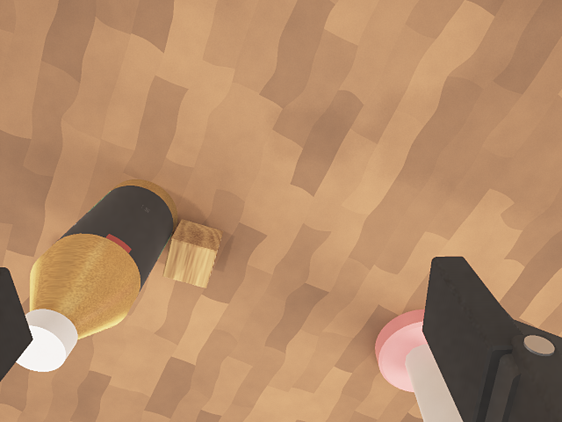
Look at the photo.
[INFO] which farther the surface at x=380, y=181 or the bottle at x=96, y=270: The surface at x=380, y=181
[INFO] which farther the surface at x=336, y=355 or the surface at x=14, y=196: The surface at x=336, y=355
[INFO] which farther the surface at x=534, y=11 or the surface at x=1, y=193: The surface at x=1, y=193
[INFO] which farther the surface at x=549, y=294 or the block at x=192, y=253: The surface at x=549, y=294
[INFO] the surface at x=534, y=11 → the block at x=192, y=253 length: 306 mm
